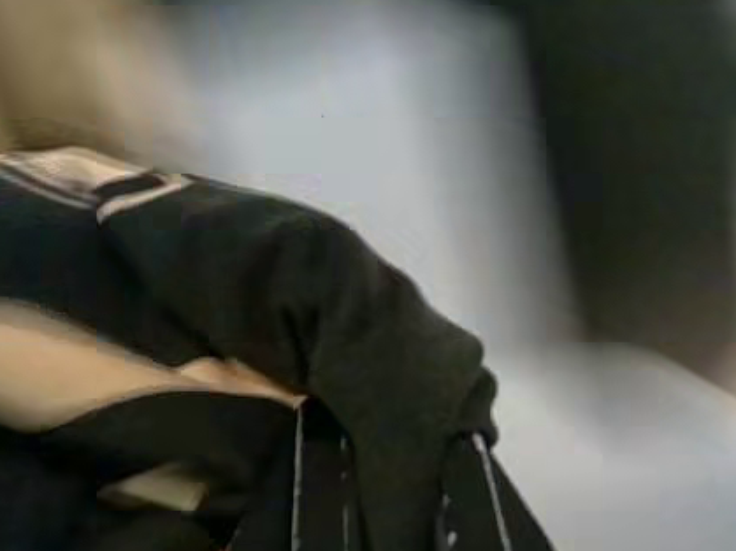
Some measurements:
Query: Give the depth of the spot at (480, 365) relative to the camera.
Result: 0.095m
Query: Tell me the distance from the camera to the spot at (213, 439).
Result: 0.099m
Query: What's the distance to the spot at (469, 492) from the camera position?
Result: 0.078m
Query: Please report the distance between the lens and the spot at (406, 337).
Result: 0.096m
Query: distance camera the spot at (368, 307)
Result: 0.099m
